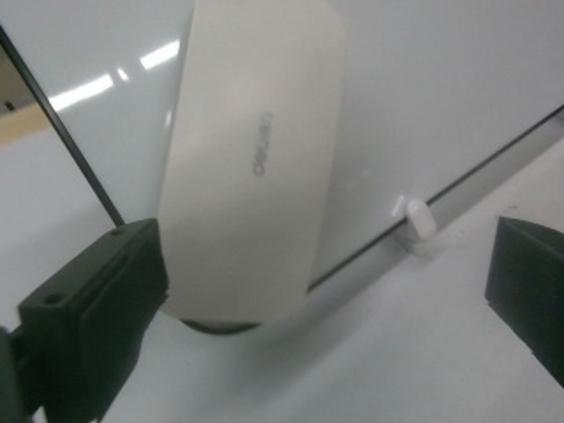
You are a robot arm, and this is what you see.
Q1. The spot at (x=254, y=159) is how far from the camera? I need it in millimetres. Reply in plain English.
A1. It's 137 millimeters away.

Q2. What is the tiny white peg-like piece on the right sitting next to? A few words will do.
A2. A thin dark line

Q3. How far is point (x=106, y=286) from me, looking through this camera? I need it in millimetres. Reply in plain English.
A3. 69 millimeters or so.

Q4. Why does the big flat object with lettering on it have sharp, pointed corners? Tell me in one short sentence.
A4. Its corners are actually rounded, not sharp and pointed.

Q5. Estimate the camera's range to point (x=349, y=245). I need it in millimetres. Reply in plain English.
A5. Close to 189 millimeters.

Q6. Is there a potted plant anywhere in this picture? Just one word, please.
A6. No

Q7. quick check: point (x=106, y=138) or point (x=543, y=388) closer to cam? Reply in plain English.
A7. Point (x=106, y=138) is closer.

